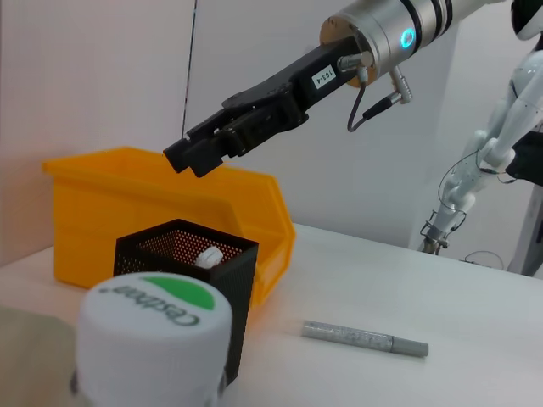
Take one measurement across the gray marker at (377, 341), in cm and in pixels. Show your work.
Actual span ≈ 11.2 cm
Edge pixels: (302, 328), (427, 350)
Span in the image = sqrt((427 - 302)^2 + (350 - 328)^2) = 127 px
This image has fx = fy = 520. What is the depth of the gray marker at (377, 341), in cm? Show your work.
Distance from the camera = focal length * actual span / span in the image = 520 * 11.2 / 127 = 45.9 cm
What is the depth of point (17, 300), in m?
0.461
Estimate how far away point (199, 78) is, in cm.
81.8
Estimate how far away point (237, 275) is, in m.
0.346
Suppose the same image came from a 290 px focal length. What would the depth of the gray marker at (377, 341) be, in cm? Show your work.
Distance from the camera = focal length * actual span / span in the image = 290 * 11.2 / 127 = 25.6 cm
